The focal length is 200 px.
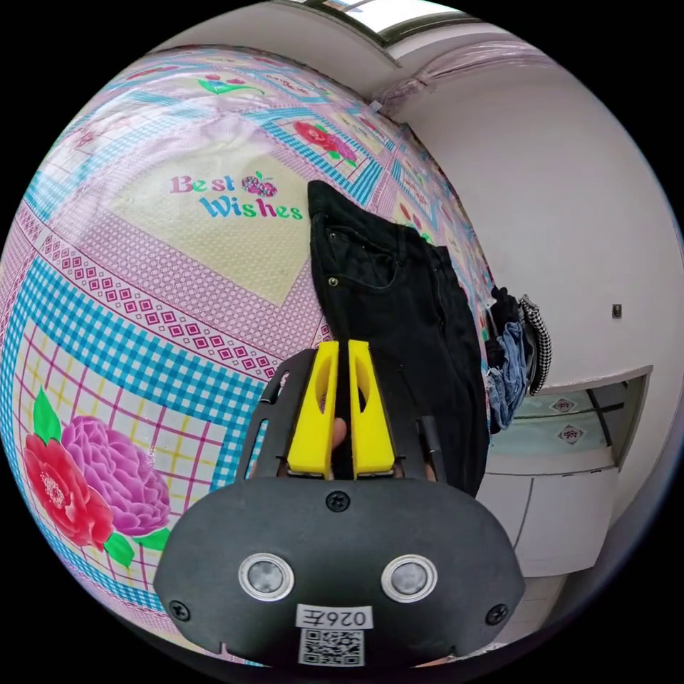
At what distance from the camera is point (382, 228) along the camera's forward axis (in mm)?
255

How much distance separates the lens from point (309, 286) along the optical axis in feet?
0.59

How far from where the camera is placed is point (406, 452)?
65 millimetres

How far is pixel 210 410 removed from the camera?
0.359 ft

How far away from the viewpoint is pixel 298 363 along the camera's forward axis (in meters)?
0.10

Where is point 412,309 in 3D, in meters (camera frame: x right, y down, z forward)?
(0.094, -0.055, 0.272)

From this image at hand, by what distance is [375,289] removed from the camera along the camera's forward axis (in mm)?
223

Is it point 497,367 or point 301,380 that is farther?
point 497,367

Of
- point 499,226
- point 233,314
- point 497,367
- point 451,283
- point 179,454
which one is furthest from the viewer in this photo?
point 499,226

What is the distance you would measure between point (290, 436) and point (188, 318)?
4.12 inches

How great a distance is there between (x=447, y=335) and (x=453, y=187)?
1519 millimetres

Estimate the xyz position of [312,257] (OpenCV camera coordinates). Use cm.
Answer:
(-3.2, -8.5, 17.6)

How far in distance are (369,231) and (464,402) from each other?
31.6 cm

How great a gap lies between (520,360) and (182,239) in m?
1.04

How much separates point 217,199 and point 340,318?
156 millimetres

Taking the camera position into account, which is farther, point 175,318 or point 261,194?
point 261,194

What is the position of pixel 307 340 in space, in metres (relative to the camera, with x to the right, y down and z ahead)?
(-0.033, -0.007, 0.171)

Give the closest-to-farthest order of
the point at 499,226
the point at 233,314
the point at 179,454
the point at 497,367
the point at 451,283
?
the point at 179,454
the point at 233,314
the point at 451,283
the point at 497,367
the point at 499,226

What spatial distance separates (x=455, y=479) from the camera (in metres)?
0.31

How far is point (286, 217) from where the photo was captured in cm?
17.2

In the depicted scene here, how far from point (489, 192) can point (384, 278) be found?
5.210 ft

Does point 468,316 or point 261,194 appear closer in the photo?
point 261,194

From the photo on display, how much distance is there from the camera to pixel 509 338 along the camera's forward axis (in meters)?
0.66
